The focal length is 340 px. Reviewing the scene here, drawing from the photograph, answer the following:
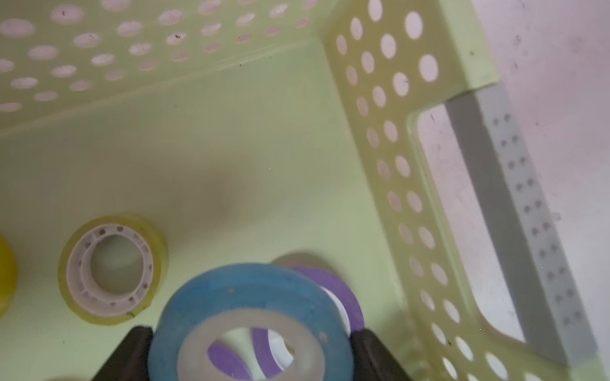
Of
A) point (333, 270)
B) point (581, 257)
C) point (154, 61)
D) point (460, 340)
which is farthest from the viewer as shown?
point (581, 257)

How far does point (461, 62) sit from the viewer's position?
110 millimetres

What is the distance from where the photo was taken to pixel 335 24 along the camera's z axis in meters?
0.162

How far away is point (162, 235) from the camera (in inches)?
6.22

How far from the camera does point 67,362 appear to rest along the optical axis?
0.150 m

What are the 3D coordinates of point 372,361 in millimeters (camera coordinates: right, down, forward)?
(15, 37, 86)

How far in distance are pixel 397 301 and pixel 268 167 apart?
9.3 centimetres

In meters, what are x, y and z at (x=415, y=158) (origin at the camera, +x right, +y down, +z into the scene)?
(0.043, -0.013, 0.144)

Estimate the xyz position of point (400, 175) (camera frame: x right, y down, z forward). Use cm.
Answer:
(4.0, -0.7, 15.7)

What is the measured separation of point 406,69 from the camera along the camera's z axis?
0.432 ft

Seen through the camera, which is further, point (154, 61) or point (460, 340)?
point (460, 340)

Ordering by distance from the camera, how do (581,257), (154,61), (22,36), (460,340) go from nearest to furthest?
(22,36)
(154,61)
(460,340)
(581,257)

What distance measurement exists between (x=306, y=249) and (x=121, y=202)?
0.307 feet

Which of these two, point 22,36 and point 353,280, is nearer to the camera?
point 22,36

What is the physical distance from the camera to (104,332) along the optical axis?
0.154 m

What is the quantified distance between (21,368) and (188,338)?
0.121 meters

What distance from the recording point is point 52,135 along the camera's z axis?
146mm

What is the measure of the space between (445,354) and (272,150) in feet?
0.389

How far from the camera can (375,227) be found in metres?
0.187

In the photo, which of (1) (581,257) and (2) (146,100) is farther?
(1) (581,257)

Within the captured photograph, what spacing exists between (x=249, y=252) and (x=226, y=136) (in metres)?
0.055

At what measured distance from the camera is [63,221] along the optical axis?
0.485 ft

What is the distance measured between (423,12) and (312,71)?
7.3 cm
